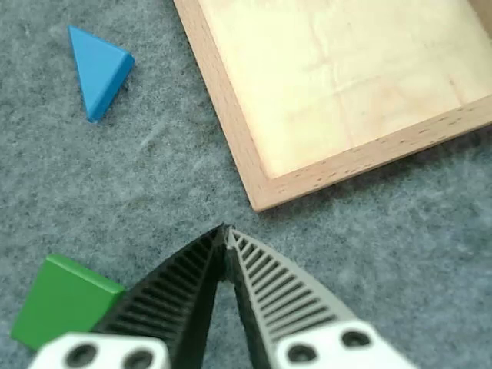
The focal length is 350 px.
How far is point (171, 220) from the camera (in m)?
0.143
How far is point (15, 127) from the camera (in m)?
0.162
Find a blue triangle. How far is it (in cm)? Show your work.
Pixel: (98, 68)
Edges: (78, 74), (134, 63)
Apparent size = √((134 - 78)² + (74 - 63)²) = 57 px
Actual size ≈ 2.4 cm
Distance = focal length × actual size / apparent size = 350 × 2.4 / 57 = 14.7 cm
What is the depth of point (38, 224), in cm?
15.2
